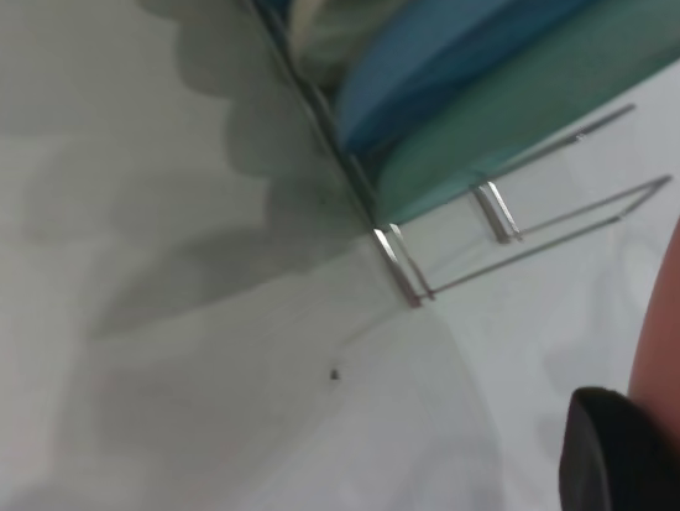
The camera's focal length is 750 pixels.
From where this photo was taken, how far away is the spot at pixel [38, 334] (cm)? Use a full sentence. Measured from the camera, the spot at pixel [38, 334] is 25.1 cm away.
Next, the distance between the spot at pixel [307, 322] and the spot at pixel [43, 420]. Use cm. Use a full sentence. The distance separating the spot at pixel [307, 322] and the spot at pixel [43, 420] is roughly 11.2 cm.
Between the spot at pixel [43, 420] and the spot at pixel [324, 249], which is further from where the shot was taken? Use a full sentence. In this photo, of the spot at pixel [324, 249] and the spot at pixel [43, 420], the more distant one is the spot at pixel [324, 249].
Between the spot at pixel [444, 35] and the spot at pixel [115, 270], what's closest to the camera? Use a full sentence. Of the spot at pixel [444, 35] and the spot at pixel [115, 270], nearest the camera position is the spot at pixel [444, 35].
